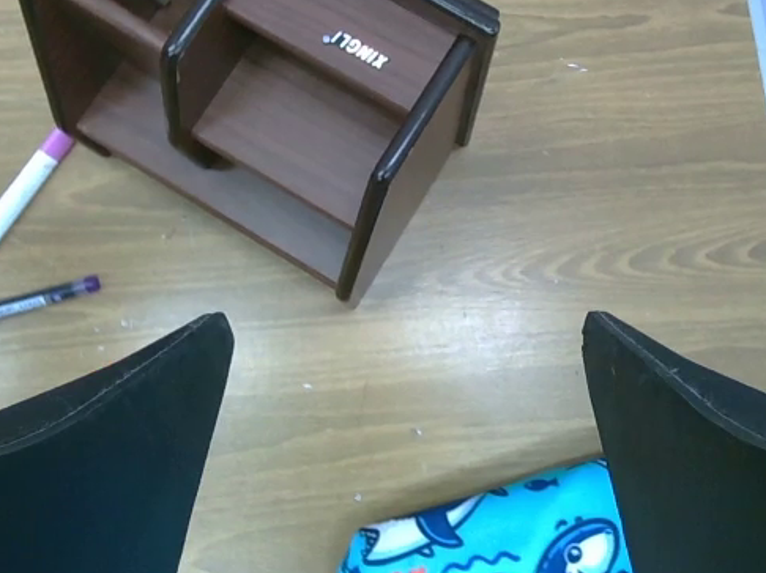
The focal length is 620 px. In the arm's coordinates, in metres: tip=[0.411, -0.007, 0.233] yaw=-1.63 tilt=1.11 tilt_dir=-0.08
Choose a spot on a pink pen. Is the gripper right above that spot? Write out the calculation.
Pink pen: at (22, 189)
Going straight down, the gripper lands at: (404, 368)
Error right in the image ≈ -0.226 m
Error up in the image ≈ 0.105 m
Image right, in the arm's axes = (cos(yaw), sin(yaw)) = (cos(-1.63), sin(-1.63)) = (-0.059, -0.998)
Image up, in the arm's axes = (-sin(yaw), cos(yaw)) = (0.998, -0.059)
Move = error right × image right + error up × image up = -0.226 × (-0.059, -0.998) + 0.105 × (0.998, -0.059) = (0.118, 0.219) m
Goal = tip + move = (0.411, -0.007) + (0.118, 0.219) = (0.529, 0.212) m
Distance to move = √(0.118² + 0.219²) = 0.249 m
Lined up (within 0.02 m)? 0.249 ≥ 0.02, so no
